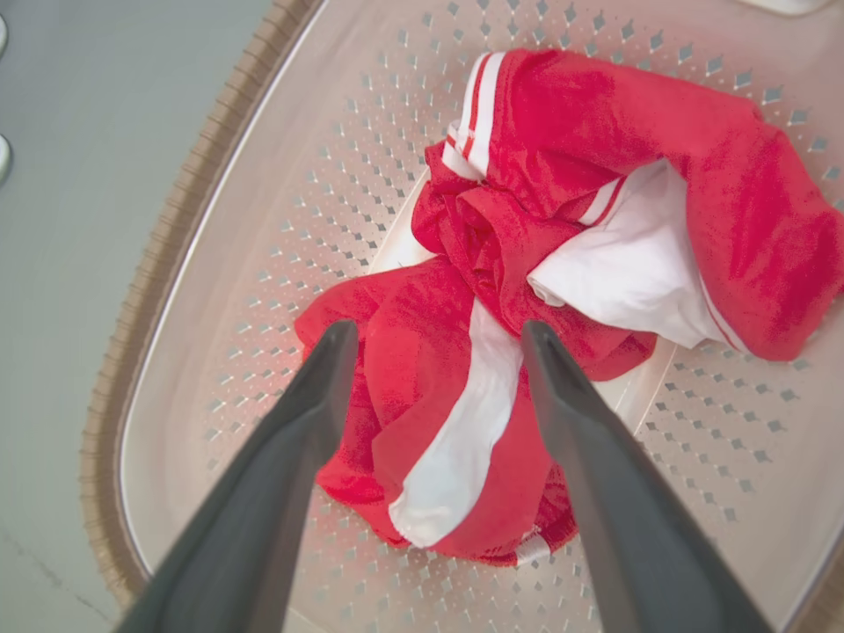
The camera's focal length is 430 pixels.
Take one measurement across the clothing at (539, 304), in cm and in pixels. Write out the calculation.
True span ~ 26.0 cm
Opposite edges: (341, 503), (745, 99)
Span in pixels = sqrt((745 - 341)**2 + (503 - 99)**2) = 571 px
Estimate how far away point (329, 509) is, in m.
0.23
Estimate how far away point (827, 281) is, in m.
0.14
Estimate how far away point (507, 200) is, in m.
0.20
